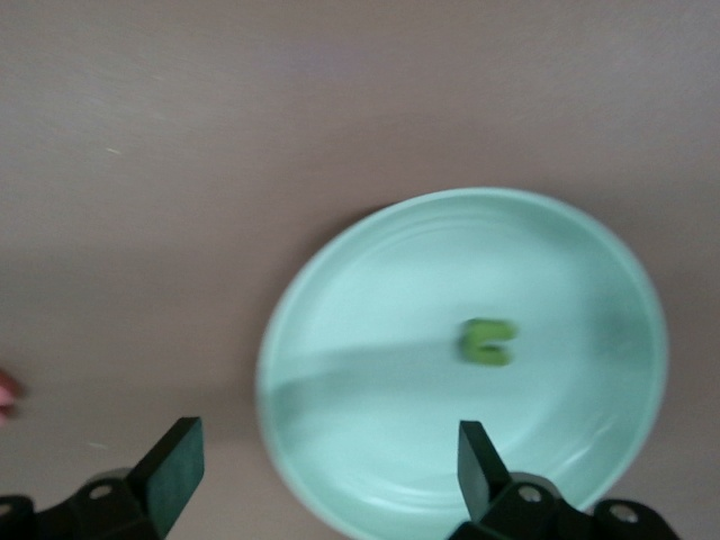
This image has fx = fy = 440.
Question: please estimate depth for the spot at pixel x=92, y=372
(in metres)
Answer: 0.229

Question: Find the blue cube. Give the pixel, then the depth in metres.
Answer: Not visible.

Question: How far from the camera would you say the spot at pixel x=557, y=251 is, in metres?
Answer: 0.215

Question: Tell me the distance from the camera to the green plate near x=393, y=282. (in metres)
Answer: 0.221

